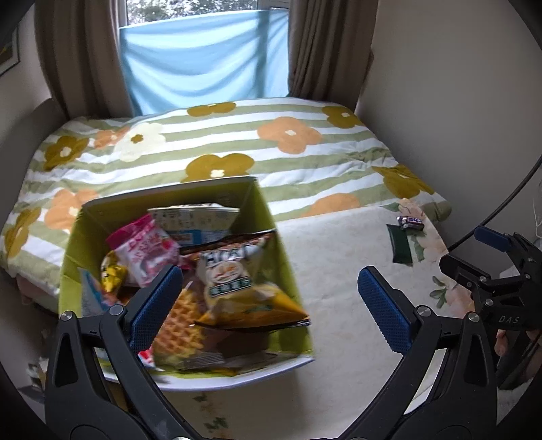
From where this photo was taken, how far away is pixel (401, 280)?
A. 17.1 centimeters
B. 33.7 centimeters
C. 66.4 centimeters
B. 33.7 centimeters
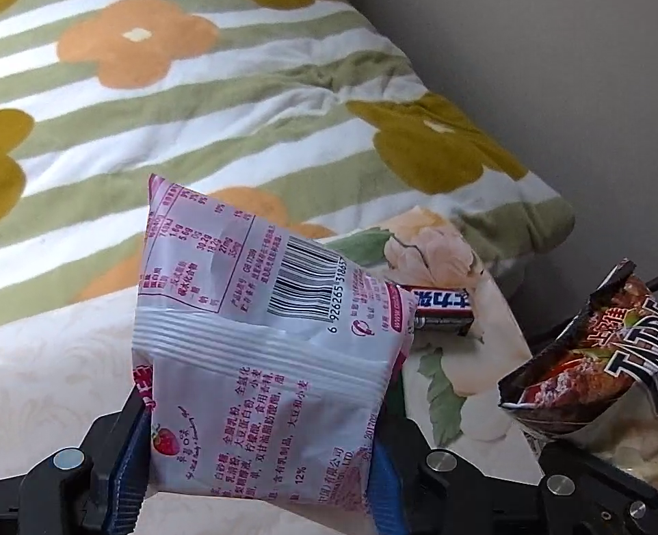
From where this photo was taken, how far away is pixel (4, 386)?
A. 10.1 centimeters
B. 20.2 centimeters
B. 20.2 centimeters
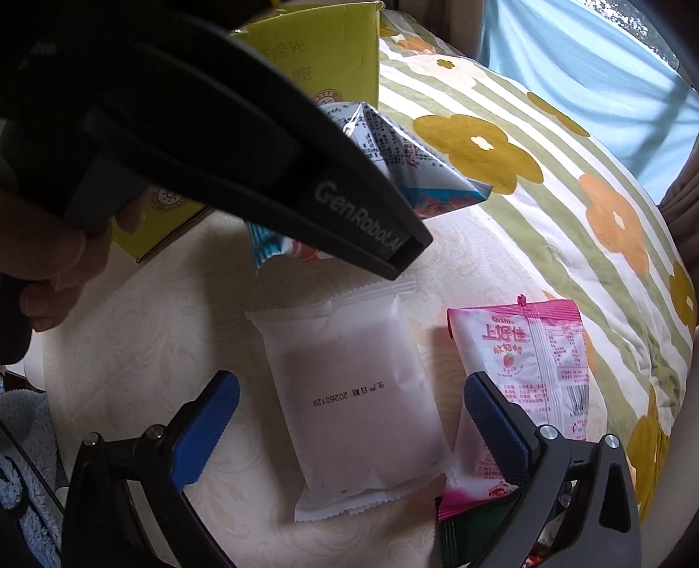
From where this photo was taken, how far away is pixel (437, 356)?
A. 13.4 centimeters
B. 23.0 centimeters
A. 13.4 centimeters
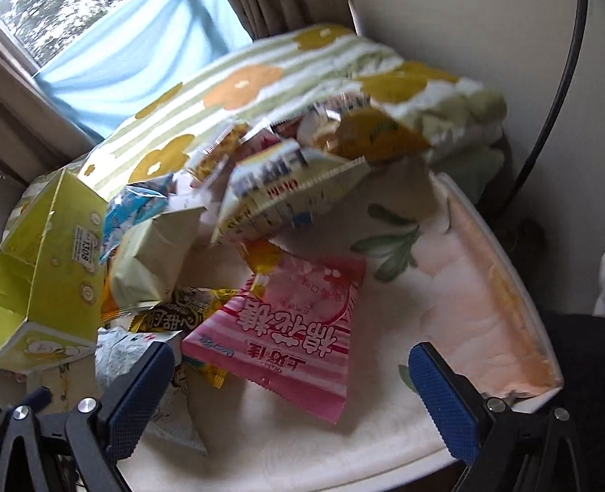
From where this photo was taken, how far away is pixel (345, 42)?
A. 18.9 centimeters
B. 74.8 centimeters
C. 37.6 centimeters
B. 74.8 centimeters
